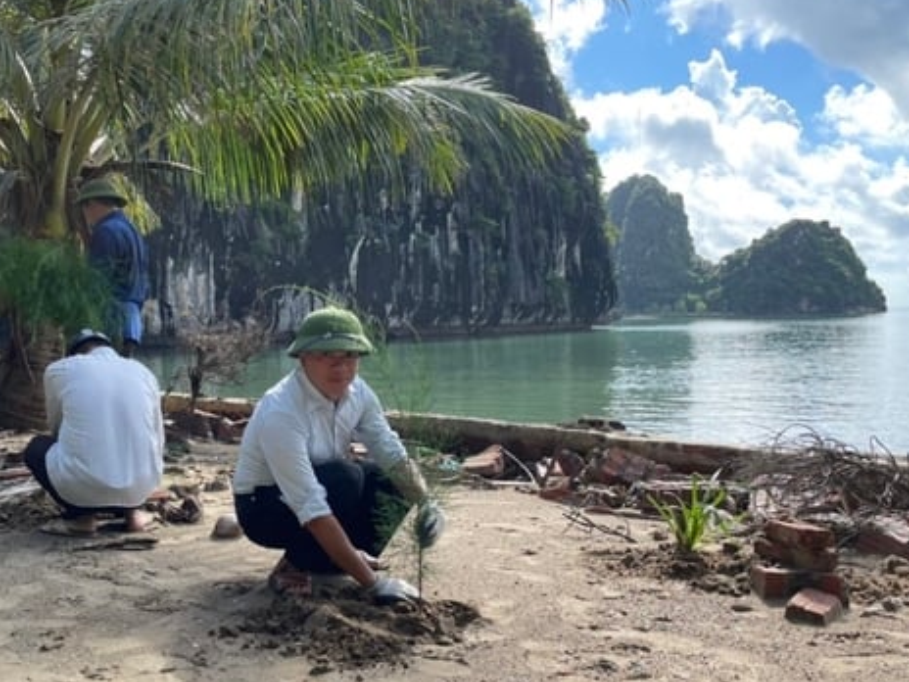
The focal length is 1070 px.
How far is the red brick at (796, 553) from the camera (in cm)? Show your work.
Endpoints: (754, 549), (837, 563)
Actual size ≈ 27.6 cm
Apparent size = √((837 - 754)² + (563 - 549)²) = 84 px
Depth = focal length · actual size / apparent size = 1070 · 27.6 / 84 = 351.6 cm
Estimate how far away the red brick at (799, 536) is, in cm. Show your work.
Endpoints: (763, 529), (835, 540)
Actual size ≈ 23.9 cm
Apparent size = √((835 - 763)² + (540 - 529)²) = 73 px
Depth = focal length · actual size / apparent size = 1070 · 23.9 / 73 = 350.3 cm
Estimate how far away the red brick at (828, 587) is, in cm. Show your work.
Endpoints: (806, 580), (849, 601)
Actual size ≈ 14.8 cm
Apparent size = √((849 - 806)² + (601 - 580)²) = 48 px
Depth = focal length · actual size / apparent size = 1070 · 14.8 / 48 = 329.9 cm
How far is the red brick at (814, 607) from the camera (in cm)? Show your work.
Endpoints: (786, 603), (842, 612)
Actual size ≈ 16.9 cm
Apparent size = √((842 - 786)² + (612 - 603)²) = 57 px
Depth = focal length · actual size / apparent size = 1070 · 16.9 / 57 = 317.2 cm
